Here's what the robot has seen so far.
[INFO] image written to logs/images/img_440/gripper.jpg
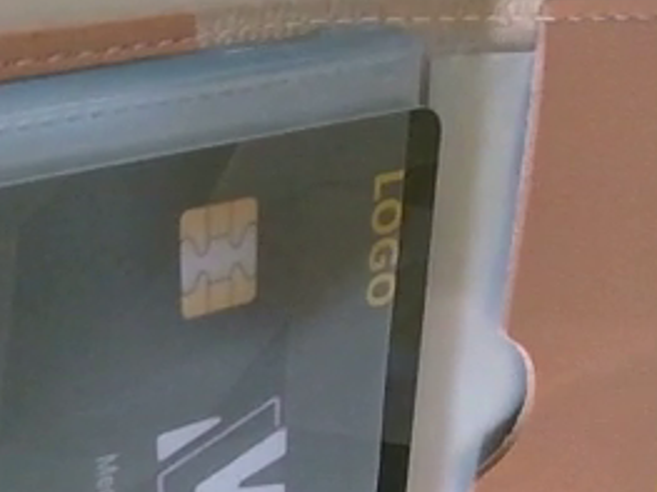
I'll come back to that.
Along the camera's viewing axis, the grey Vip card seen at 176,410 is 96 millimetres out.
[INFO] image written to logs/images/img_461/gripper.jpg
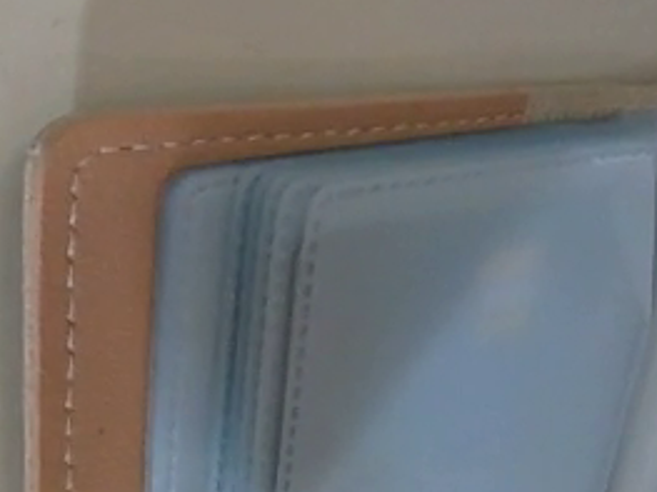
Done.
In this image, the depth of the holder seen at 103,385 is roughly 88 millimetres.
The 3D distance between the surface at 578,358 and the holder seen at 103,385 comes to 55 millimetres.
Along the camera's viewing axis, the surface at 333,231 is 89 millimetres out.
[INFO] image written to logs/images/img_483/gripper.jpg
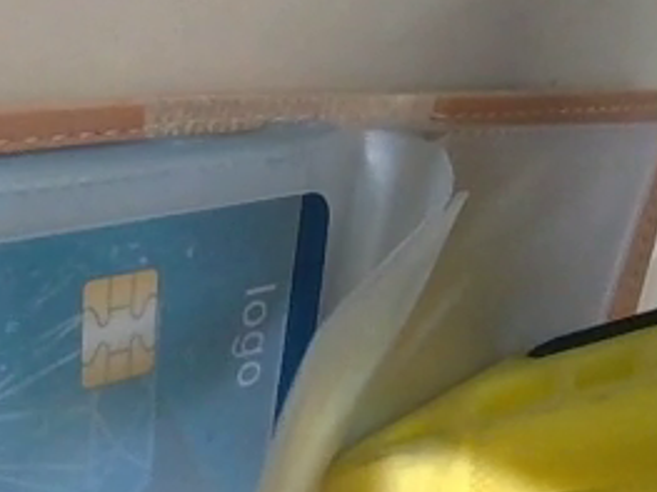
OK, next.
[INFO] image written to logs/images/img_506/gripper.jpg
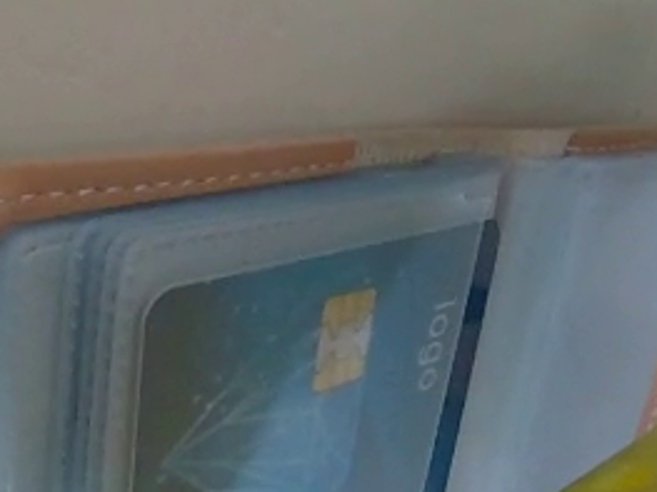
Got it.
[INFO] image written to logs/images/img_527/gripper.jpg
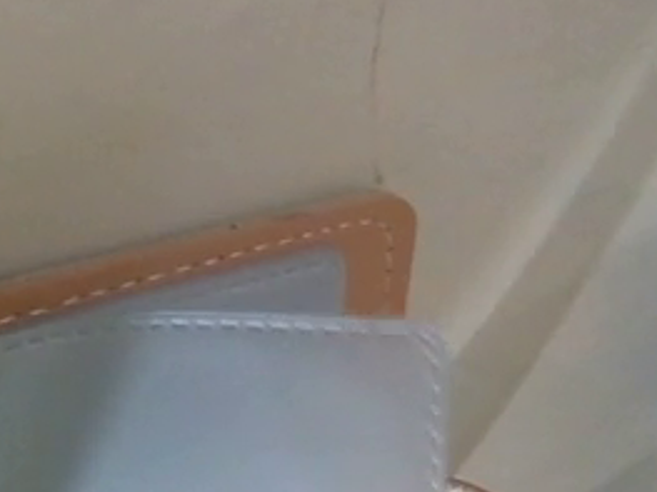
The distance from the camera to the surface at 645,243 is 157 millimetres.
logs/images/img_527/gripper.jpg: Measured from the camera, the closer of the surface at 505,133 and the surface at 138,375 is the surface at 138,375.
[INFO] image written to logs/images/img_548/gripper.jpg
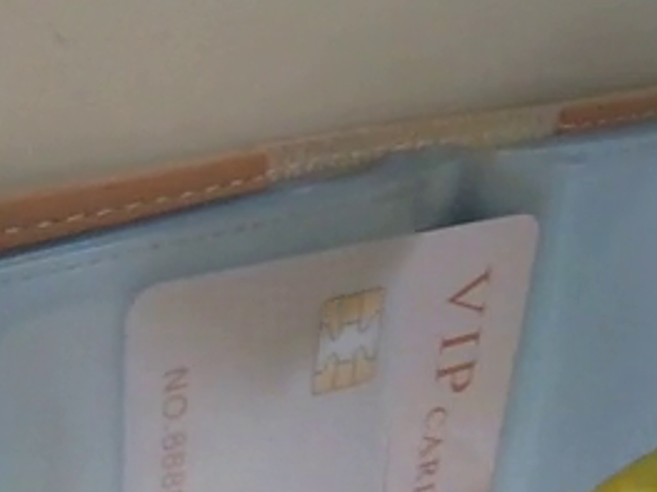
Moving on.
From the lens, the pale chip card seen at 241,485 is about 102 millimetres away.
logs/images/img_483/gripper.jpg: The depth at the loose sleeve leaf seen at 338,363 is 122 millimetres.
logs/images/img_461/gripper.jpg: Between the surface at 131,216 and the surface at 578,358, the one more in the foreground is the surface at 131,216.
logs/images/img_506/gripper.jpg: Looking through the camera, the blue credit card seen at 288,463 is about 104 millimetres away.
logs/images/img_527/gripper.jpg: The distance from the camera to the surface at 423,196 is 116 millimetres.
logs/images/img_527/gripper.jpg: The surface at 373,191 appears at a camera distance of 110 millimetres.
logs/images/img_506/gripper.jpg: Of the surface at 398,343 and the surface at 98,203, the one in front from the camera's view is the surface at 98,203.
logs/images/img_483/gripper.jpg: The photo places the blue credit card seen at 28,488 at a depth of 92 millimetres.
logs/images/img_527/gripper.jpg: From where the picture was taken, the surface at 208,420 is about 87 millimetres away.
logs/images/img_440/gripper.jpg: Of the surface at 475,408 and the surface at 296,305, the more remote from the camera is the surface at 475,408.
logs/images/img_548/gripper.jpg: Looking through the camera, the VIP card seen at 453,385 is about 120 millimetres away.
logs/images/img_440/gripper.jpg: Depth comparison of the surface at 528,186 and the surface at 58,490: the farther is the surface at 528,186.
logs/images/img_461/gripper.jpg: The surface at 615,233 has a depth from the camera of 112 millimetres.
